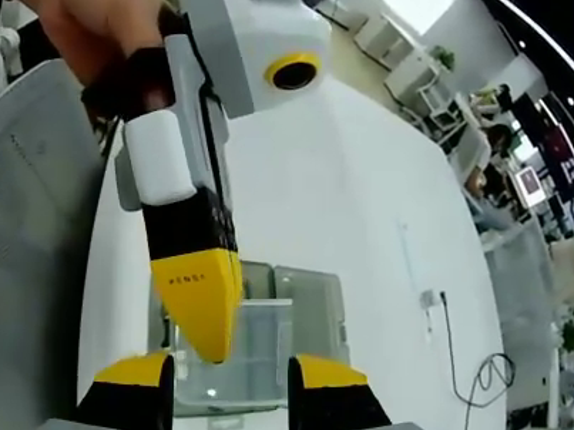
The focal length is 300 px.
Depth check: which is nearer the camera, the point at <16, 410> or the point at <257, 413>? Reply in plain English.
Going with the point at <16, 410>.
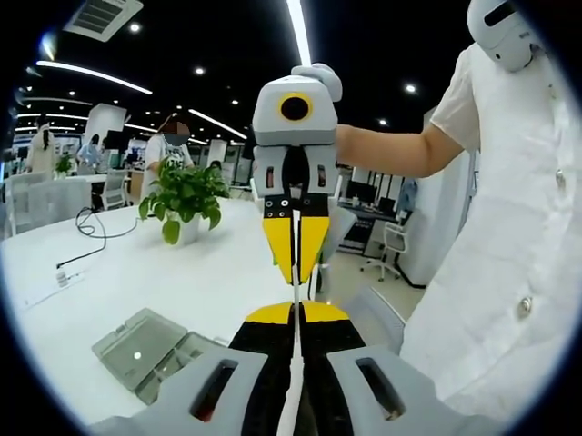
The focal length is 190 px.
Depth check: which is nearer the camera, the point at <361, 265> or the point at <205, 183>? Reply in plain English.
Going with the point at <205, 183>.
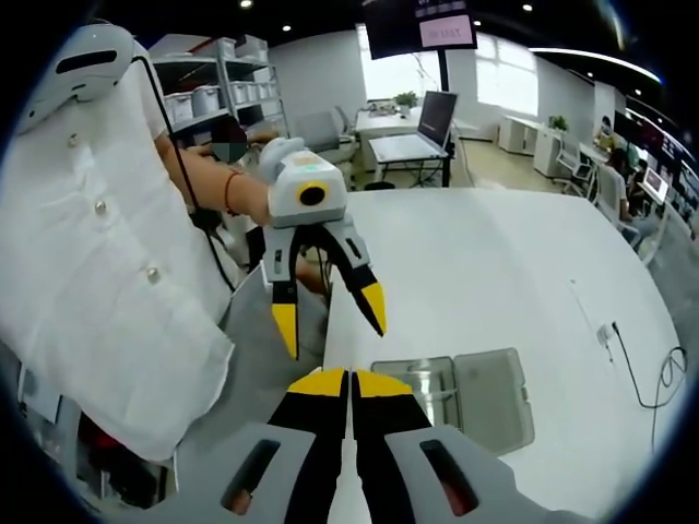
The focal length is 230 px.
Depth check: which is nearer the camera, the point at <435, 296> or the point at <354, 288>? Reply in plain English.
Going with the point at <354, 288>.
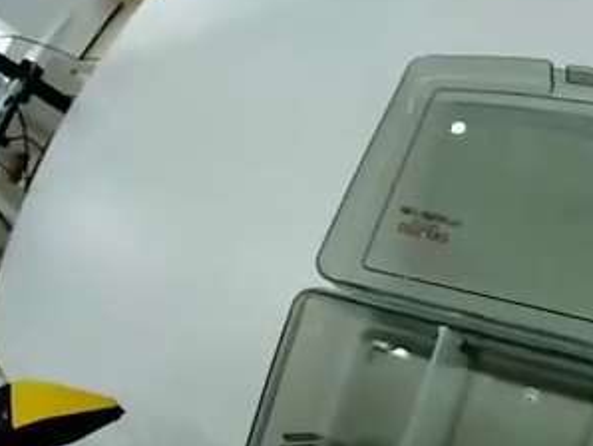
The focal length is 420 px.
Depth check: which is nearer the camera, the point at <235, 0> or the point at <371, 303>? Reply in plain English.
Going with the point at <371, 303>.
